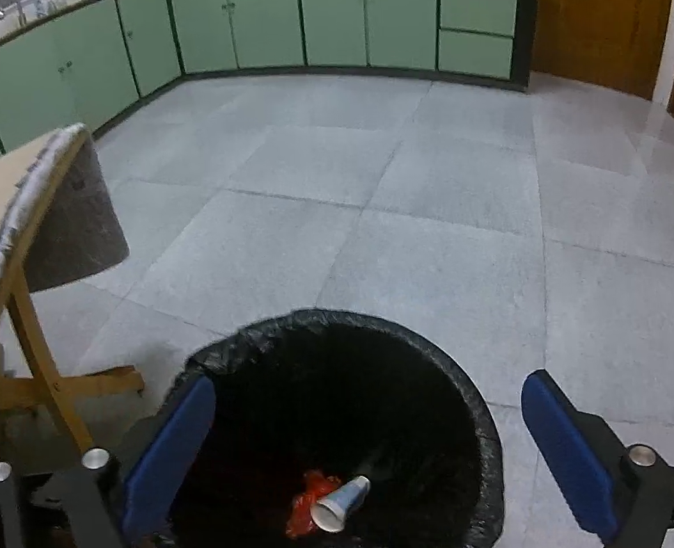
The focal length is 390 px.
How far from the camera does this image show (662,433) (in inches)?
20.43

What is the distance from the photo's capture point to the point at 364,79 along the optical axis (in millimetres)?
1911

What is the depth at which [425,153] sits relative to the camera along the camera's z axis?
1.28 metres

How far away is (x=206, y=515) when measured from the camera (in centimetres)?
35.1

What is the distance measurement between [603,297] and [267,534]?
33.58 inches

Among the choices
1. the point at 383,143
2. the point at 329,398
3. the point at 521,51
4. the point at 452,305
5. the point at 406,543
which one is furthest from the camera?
the point at 521,51

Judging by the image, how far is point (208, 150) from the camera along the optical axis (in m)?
1.47

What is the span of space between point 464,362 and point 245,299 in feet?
1.63

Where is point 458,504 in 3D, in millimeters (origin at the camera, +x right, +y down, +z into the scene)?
(110, 220, 311)

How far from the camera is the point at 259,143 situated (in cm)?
144.9

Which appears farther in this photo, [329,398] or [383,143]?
[383,143]

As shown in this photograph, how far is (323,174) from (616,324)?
0.95 m

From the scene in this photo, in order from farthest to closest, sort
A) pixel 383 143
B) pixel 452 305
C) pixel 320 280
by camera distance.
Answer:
pixel 383 143, pixel 320 280, pixel 452 305

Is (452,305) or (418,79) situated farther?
(418,79)

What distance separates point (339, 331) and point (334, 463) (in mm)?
240

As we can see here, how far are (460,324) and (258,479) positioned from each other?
503mm

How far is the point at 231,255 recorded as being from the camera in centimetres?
99.7

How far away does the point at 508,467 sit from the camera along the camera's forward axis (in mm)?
553

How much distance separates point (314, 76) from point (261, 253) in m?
1.48

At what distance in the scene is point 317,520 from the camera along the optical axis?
0.45 metres

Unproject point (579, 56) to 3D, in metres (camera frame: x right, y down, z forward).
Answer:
(1.479, -1.350, 1.805)

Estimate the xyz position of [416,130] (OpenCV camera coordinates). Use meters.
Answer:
(0.299, -0.546, 1.404)

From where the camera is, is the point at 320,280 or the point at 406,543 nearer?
the point at 406,543
